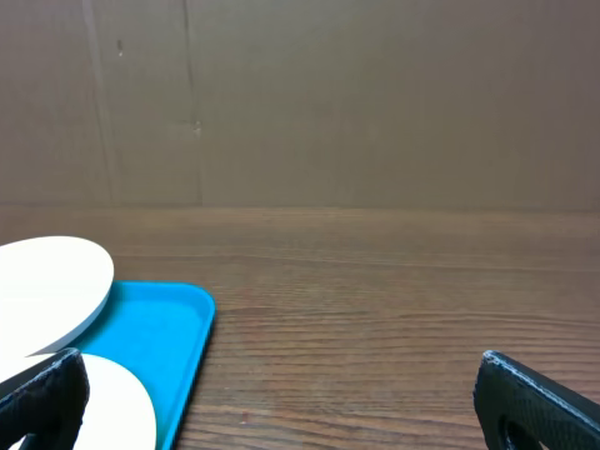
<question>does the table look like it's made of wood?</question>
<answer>yes, it has a wood grain</answer>
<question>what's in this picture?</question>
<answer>a brown wooden surface with a blue tray and white round objects on the left, a plain brownish backdrop behind, and dark gripper fingers at the bottom corners.</answer>
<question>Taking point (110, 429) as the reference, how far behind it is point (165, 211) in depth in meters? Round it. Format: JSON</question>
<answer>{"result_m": 0.34}</answer>
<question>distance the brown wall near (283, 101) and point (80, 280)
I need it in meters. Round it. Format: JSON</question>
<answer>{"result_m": 0.34}</answer>
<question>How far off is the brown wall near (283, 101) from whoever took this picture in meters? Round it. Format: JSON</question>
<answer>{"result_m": 0.56}</answer>
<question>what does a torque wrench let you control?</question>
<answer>it lets you tighten a bolt or nut to a specific torque.</answer>
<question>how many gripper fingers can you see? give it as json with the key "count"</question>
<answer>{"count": 2}</answer>
